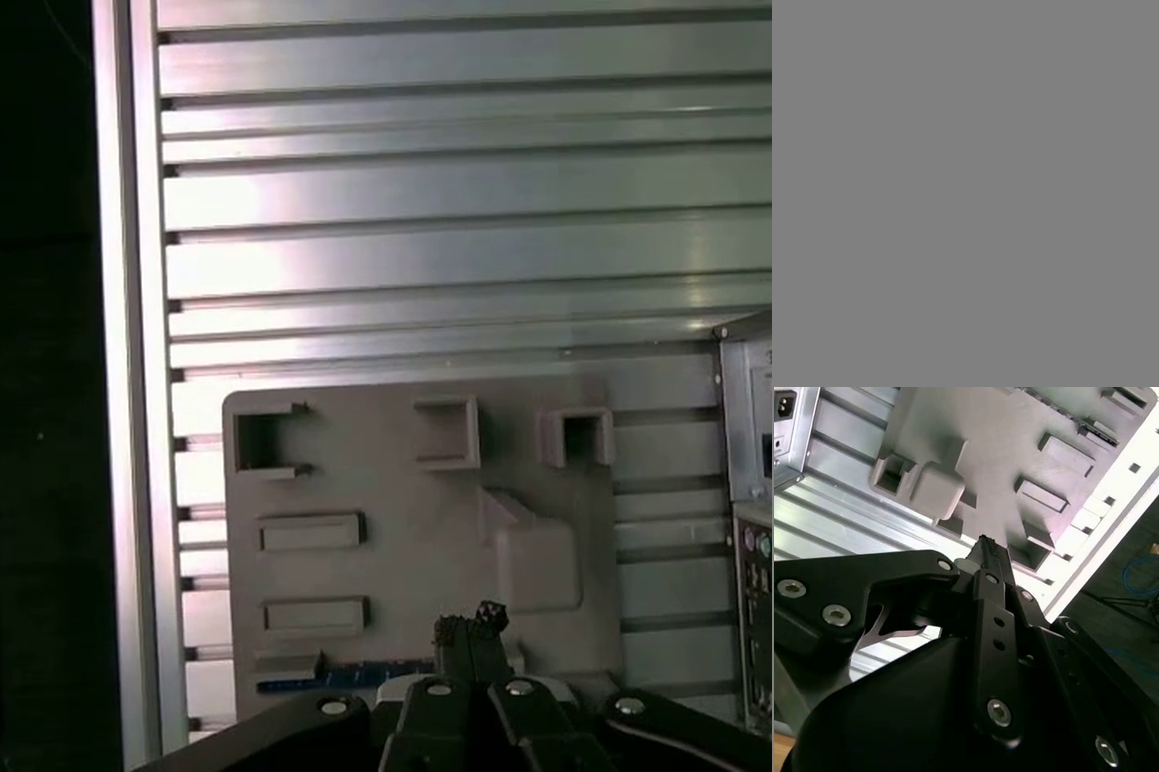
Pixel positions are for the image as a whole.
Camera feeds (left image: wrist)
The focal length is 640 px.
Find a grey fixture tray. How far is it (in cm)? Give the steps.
Pixel: (398, 483)
Opposite edges: (230, 555), (617, 535)
Span in the image = √((617 - 230)² + (555 - 535)²) = 388 px
True span ≈ 21.8 cm
Distance from the camera = focal length × true span / span in the image = 640 × 21.8 / 388 = 36.0 cm
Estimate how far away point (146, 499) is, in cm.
36.7
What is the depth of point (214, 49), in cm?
37.2
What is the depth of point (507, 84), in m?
0.374
